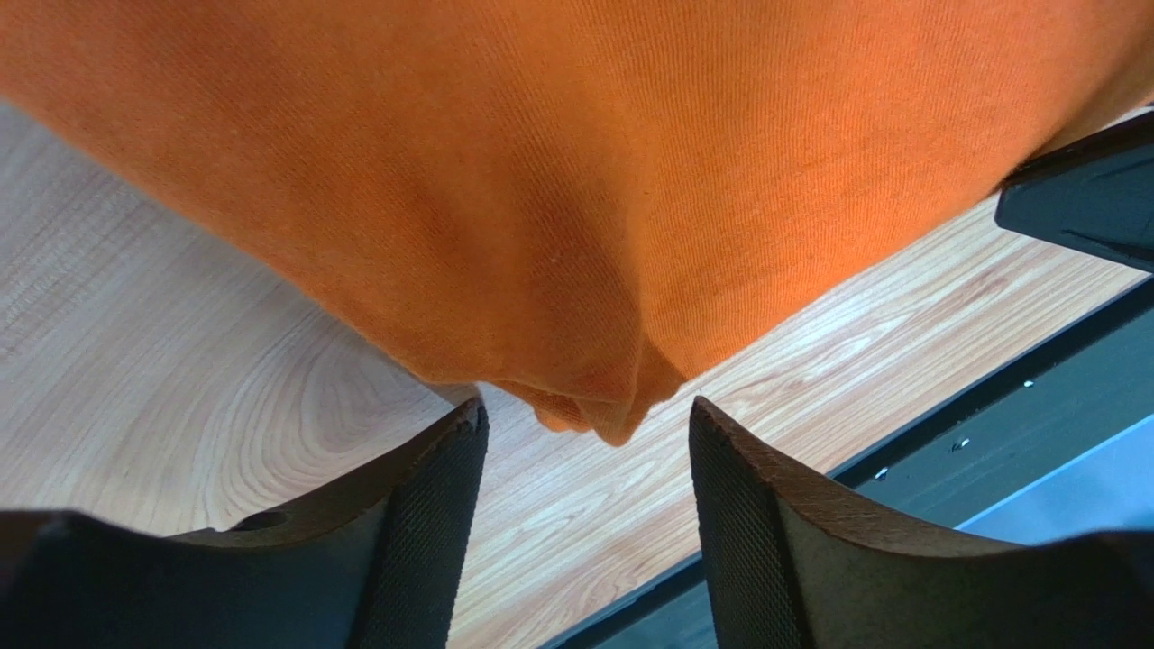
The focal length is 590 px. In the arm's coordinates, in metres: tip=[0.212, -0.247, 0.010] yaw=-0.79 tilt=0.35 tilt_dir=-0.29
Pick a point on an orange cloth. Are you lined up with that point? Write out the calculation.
Orange cloth: at (563, 183)
Going straight down, the gripper lands at: (572, 381)
Gap right in the image ≈ -0.007 m
Gap up in the image ≈ 0.067 m
Image right, in the arm's axes = (cos(yaw), sin(yaw)) = (cos(-0.79), sin(-0.79)) = (0.704, -0.710)
Image up, in the arm's axes = (-sin(yaw), cos(yaw)) = (0.710, 0.704)
Move = gap right * image right + gap up * image up = -0.007 * (0.704, -0.710) + 0.067 * (0.710, 0.704) = (0.043, 0.052) m
Goal = tip + move = (0.212, -0.247) + (0.043, 0.052) = (0.255, -0.195) m
Length of the move = sqrt(0.043^2 + 0.052^2) = 0.067 m
Lined up (within 0.02 m)? 0.067 >= 0.02, so no
